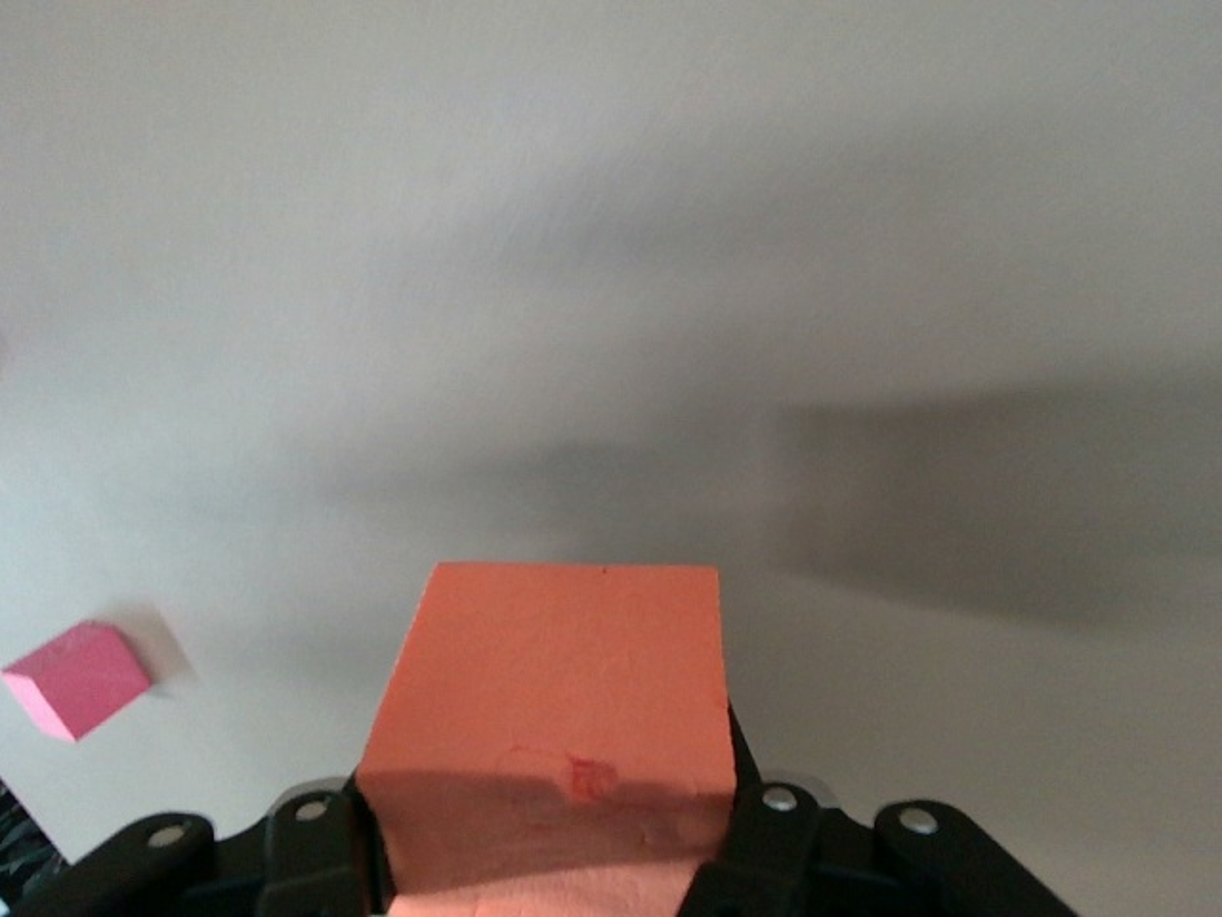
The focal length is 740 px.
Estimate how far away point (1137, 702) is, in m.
0.218
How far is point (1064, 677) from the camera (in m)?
0.225
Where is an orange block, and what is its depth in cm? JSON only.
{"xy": [556, 669], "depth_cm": 13.3}
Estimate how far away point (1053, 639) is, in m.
0.221
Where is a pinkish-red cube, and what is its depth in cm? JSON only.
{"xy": [77, 681], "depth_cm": 54.0}
